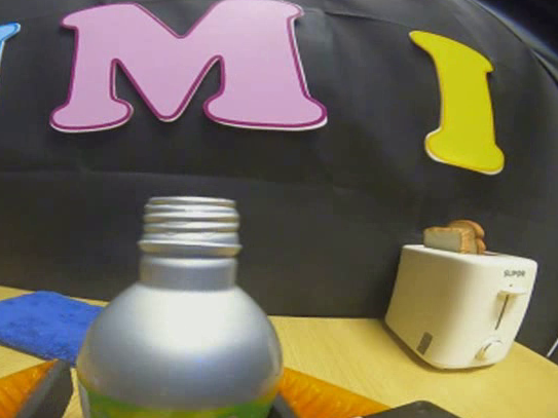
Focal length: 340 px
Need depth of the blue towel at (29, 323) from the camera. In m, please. 0.266 metres.
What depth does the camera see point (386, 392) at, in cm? 27.3 centimetres.
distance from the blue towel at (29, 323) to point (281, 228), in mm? 353 millimetres.
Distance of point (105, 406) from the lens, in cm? 6.5 centimetres.
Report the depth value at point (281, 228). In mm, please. 453 millimetres.
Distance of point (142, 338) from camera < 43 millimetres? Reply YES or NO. NO.
